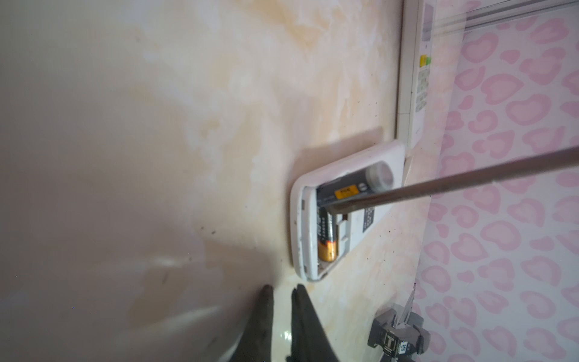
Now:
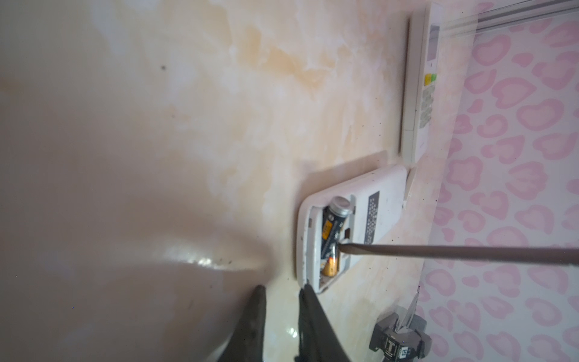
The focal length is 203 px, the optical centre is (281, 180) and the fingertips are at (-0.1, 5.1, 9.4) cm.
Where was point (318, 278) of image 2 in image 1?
[317, 264]
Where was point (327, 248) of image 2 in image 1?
[324, 228]
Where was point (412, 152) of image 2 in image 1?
[408, 137]
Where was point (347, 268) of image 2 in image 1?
[347, 252]
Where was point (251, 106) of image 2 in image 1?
[236, 51]
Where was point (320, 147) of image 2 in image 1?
[314, 116]
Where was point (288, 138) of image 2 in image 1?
[279, 98]
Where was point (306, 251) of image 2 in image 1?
[301, 236]
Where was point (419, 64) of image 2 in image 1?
[414, 44]
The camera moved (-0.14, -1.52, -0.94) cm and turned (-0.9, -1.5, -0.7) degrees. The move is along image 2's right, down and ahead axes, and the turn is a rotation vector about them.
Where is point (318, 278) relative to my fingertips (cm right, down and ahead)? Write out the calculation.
Same point in image 1: (317, 264)
Lens distortion: small, but non-square pixels can throw off triangulation
Depth ~ 10.9 cm
Right of the camera ~ 2.0 cm
Down from the camera ~ 4.9 cm
Offset = (right, down, depth) - fingertips = (2.0, 4.9, 10.9) - (-0.1, 5.1, 9.4) = (2.1, -0.2, 1.5) cm
Is that point where the fingertips would close? maybe
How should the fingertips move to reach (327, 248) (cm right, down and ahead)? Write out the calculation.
Same point in image 1: (324, 228)
Lens distortion: small, but non-square pixels can throw off triangulation
Depth ~ 10.7 cm
Right of the camera ~ 2.4 cm
Down from the camera ~ 3.3 cm
Offset = (right, down, depth) - fingertips = (2.4, 3.3, 10.7) - (-0.1, 5.1, 9.4) = (2.5, -1.8, 1.3) cm
Is that point where the fingertips would close? no
